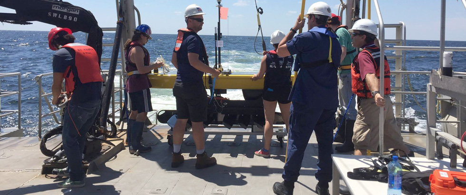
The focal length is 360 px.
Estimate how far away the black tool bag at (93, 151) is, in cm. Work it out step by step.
Edges: (90, 138), (90, 161)
Actual size ~ 27.5 cm
Size in pixels = 161 - 138 = 23 px
Depth = focal length * actual size / size in pixels = 360 * 27.5 / 23 = 430.4 cm
